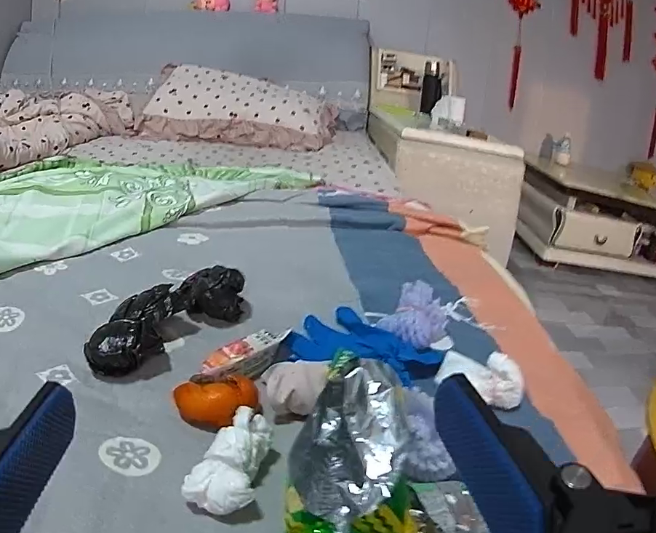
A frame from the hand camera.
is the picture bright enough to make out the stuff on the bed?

yes, it's lit well enough to see the things on the bed clearly.

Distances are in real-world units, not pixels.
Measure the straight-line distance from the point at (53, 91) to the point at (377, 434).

Around 2.4 metres

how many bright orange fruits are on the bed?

there's one orange fruit on the bed.

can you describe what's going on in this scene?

it's a bedroom with a bed that has a bunch of small items scattered on it, like crumpled plastic, a blue glove, an orange fruit and a shiny silver bag. there's a polka dot pillow near the headboard, pale furniture off to the right and red decorations hanging on the wall. two blue and black gripper fingers poke in from the bottom corners.

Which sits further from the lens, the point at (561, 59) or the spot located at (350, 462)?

The point at (561, 59)

